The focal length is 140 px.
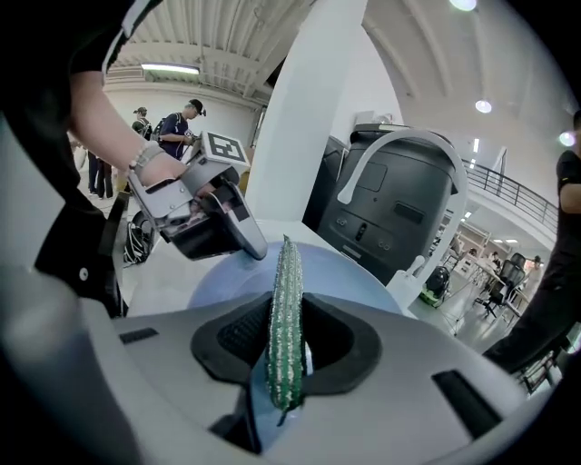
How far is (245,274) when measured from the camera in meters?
0.167

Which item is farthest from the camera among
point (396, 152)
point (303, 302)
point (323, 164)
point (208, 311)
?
point (323, 164)

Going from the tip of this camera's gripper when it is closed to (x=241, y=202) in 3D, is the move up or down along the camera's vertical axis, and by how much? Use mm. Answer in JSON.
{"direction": "up", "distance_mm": 85}

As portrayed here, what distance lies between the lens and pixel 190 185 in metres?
0.125

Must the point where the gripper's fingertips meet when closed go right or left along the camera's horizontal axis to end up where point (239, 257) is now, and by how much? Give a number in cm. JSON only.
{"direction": "left", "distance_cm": 5.9}

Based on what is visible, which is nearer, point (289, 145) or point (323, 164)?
point (289, 145)

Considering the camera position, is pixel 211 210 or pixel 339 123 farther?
pixel 339 123

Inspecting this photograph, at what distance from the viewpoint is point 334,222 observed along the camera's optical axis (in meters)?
0.695

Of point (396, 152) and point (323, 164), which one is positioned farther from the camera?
point (323, 164)

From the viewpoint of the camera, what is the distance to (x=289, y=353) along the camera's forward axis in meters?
0.060

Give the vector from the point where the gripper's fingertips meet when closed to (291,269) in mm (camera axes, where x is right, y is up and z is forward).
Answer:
(8, 19, 3)

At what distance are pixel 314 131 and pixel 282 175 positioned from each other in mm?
225

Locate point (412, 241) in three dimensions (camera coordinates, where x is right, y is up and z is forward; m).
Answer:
(0.466, -0.051, 0.419)

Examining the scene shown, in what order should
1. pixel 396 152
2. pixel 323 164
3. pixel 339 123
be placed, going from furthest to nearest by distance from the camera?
pixel 339 123 > pixel 323 164 > pixel 396 152

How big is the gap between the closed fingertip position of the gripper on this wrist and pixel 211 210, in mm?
135

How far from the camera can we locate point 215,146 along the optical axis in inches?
5.85

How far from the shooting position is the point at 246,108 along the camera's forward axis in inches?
87.75

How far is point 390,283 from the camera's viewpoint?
8.01 inches

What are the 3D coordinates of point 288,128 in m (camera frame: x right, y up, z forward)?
(-0.008, 0.356, 0.428)

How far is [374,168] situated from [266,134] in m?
0.476

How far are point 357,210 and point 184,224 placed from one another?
632mm

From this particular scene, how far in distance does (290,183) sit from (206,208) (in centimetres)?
41.3

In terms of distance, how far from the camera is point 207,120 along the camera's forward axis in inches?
78.67

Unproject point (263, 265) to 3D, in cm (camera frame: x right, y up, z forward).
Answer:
(-3.7, -5.2, 18.2)

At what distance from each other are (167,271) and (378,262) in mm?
673

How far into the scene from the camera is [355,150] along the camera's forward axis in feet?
1.985

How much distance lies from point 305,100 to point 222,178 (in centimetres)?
49.7
